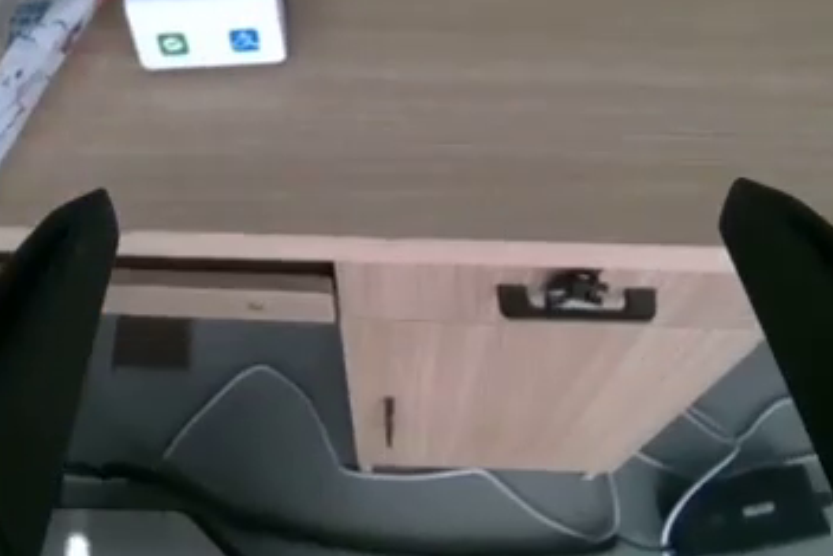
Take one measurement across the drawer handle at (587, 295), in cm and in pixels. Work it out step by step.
Actual span ≈ 10.0 cm
Edge pixels: (498, 295), (654, 295)
Span in pixels = 654 − 498 = 156 px
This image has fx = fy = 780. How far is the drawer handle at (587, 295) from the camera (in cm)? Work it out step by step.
Distance = focal length × actual span ÷ span in pixels = 780 × 10.0 ÷ 156 = 50.0 cm
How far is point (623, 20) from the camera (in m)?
0.53
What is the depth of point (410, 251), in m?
0.46
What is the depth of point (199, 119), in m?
0.50
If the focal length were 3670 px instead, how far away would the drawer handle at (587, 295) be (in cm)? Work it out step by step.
Distance = focal length × actual span ÷ span in pixels = 3670 × 10.0 ÷ 156 = 235.3 cm
